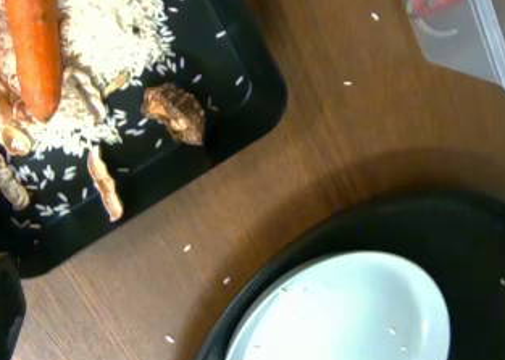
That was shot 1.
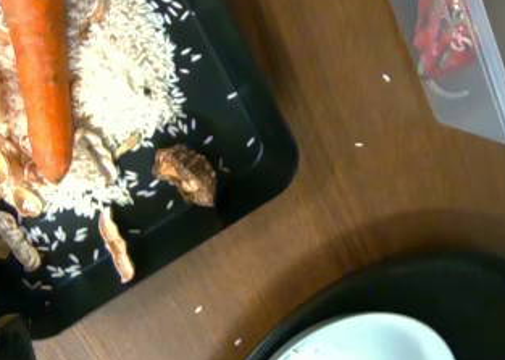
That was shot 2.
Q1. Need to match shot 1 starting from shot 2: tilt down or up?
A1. down

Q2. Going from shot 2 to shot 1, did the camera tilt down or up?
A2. down

